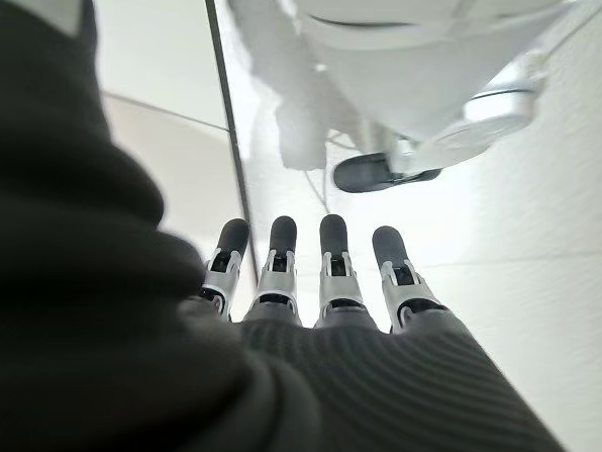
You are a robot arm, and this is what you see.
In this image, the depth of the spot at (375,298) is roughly 56.4 centimetres.
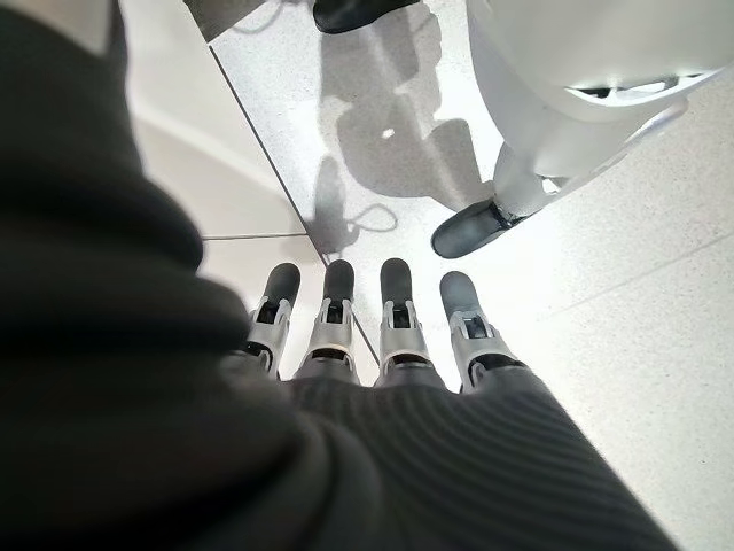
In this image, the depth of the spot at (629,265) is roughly 48.9 centimetres.
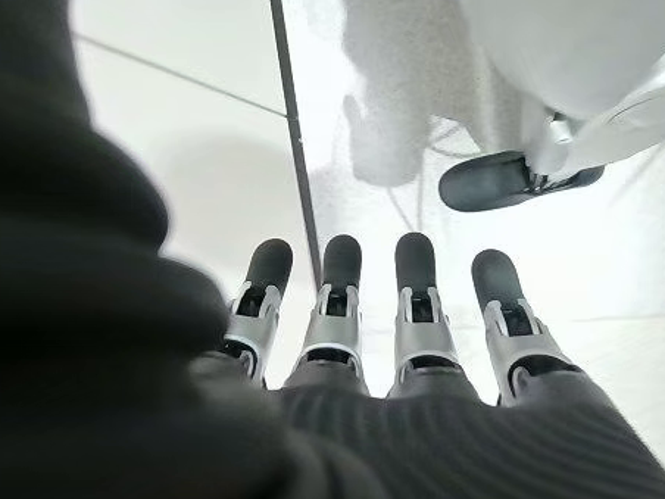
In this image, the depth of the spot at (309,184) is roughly 58.0 centimetres.
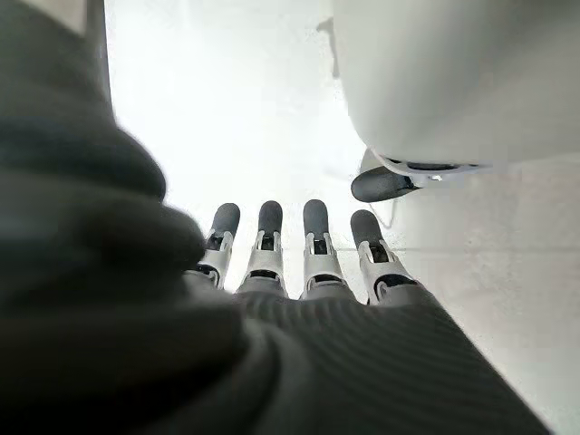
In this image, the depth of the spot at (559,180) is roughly 43.4 centimetres.
